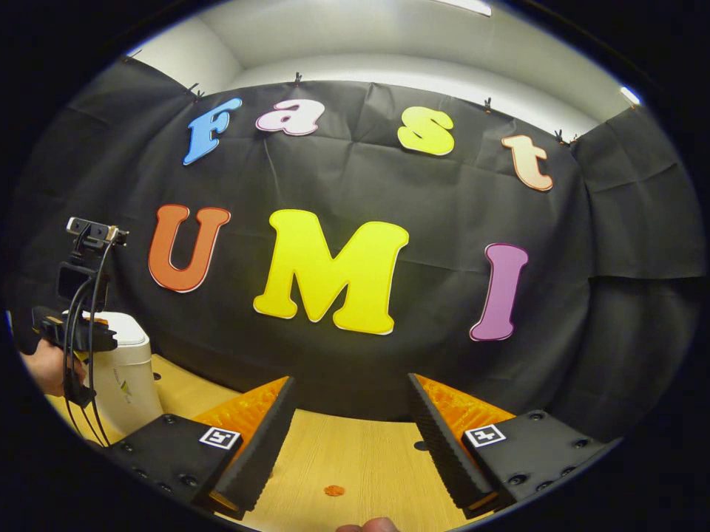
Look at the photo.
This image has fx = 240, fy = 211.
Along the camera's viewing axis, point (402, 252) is 591 millimetres out.
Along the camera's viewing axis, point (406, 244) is 594 millimetres out.
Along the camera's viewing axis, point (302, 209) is 618 millimetres out.
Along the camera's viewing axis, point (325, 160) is 647 millimetres out.
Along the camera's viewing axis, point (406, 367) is 565 millimetres out.
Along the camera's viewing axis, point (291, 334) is 570 millimetres out.
